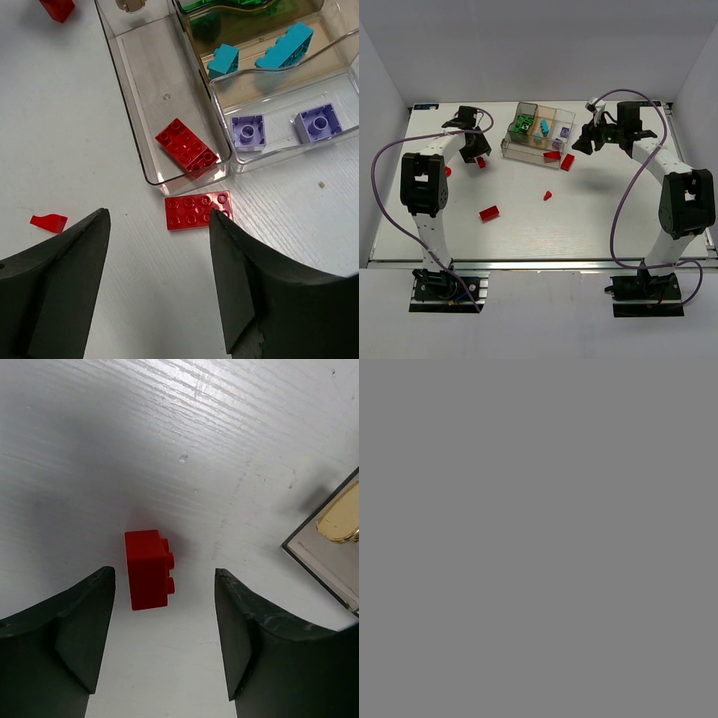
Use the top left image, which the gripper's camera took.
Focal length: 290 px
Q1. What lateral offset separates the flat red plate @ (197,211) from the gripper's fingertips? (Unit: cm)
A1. Right by 3.0 cm

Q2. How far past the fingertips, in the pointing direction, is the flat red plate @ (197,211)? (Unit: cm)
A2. About 7.6 cm

